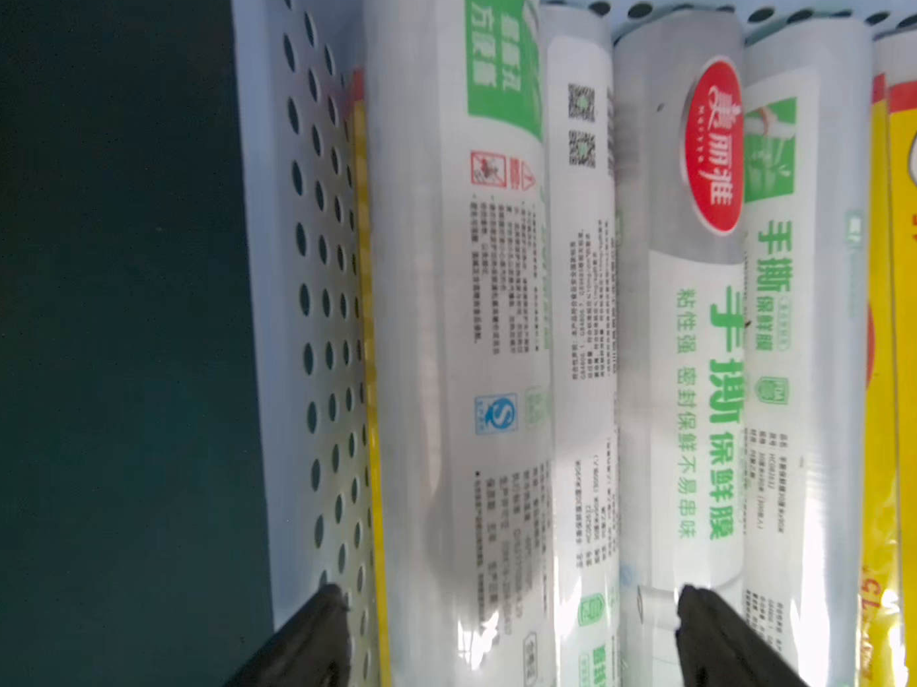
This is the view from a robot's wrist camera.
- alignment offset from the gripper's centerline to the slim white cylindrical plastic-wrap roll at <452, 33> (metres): left by 0.015, then up by 0.105
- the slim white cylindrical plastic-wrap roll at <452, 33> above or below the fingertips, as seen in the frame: above
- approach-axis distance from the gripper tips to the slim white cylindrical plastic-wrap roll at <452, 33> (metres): 0.061
